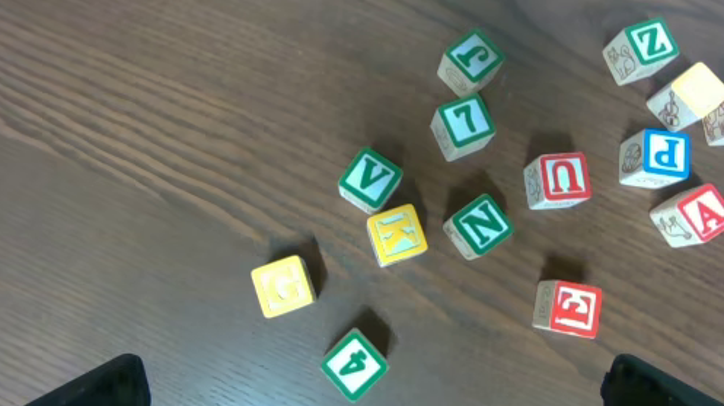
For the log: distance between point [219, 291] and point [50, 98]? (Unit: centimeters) 18.4 cm
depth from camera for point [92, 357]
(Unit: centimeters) 30.1 cm
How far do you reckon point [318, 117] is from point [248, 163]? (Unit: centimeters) 5.8 cm
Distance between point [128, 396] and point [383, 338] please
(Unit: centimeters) 22.9 cm
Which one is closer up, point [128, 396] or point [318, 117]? point [128, 396]
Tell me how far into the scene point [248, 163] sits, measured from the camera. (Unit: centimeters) 32.7 cm
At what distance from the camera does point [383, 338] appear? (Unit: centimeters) 30.4 cm
